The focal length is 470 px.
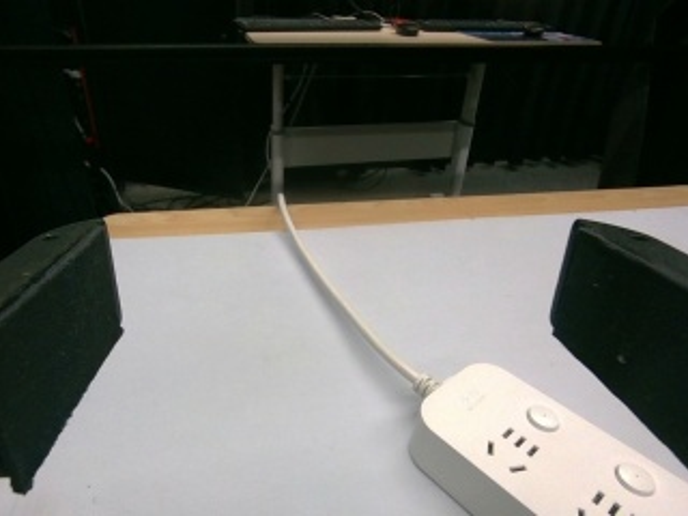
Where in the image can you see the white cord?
[340,299]

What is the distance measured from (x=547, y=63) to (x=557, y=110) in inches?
63.04

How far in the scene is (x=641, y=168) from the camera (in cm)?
153.4

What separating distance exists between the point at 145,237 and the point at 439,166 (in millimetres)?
2343

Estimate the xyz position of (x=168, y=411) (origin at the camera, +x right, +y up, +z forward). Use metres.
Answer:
(-0.103, -0.091, 0.266)

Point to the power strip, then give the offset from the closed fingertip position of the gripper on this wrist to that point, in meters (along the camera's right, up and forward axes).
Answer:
[542, 452], offset (0.094, -0.090, 0.116)

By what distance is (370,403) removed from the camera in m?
0.286

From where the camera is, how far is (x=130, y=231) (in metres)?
0.484

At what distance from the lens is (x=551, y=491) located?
0.211 meters

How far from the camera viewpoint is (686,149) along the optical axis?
54.86 inches

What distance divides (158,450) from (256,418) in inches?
2.22

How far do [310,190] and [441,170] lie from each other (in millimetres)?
801

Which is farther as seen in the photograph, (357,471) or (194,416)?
(194,416)

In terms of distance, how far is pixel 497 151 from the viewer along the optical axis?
2784 millimetres

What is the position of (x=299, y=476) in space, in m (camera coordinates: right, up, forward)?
(-0.023, -0.113, 0.239)

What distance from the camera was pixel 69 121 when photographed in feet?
4.158

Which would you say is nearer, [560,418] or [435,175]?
[560,418]

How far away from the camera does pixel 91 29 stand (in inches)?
67.00

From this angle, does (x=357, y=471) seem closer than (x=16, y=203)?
Yes
